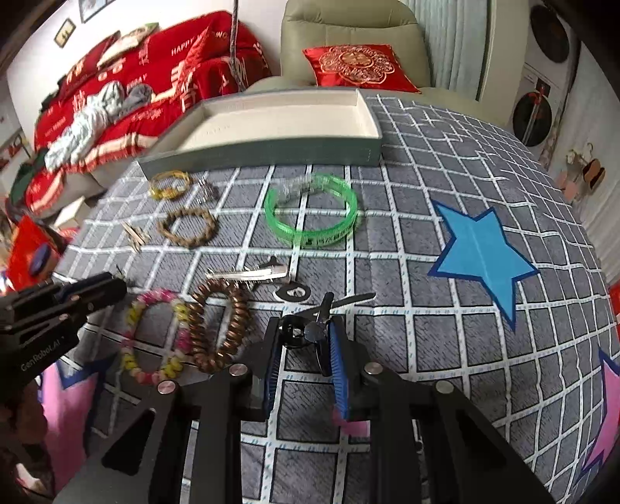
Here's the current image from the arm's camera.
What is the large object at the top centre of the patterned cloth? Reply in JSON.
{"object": "tray"}
Depth of the surface at column 368, row 73 minus depth of the point at column 310, row 334? A rough figure will do.
558 millimetres.
What distance is the surface at column 371, row 103 from the camera at? A rough figure will do.
361 millimetres.
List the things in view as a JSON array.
["tray", "green bangle", "beaded bracelet", "brown coiled hair tie", "silver clip", "patterned cloth", "armchair", "pillow", "sofa", "curtain", "robot gripper"]
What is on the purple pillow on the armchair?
The pillow is red, with a pale floral design.
Estimate the distance between the camera and the silver hair clip at column 252, row 273. A rough figure will do.
164 millimetres.
Give me the range from the camera to the surface at column 318, row 384. A rough figure will do.
123 millimetres.
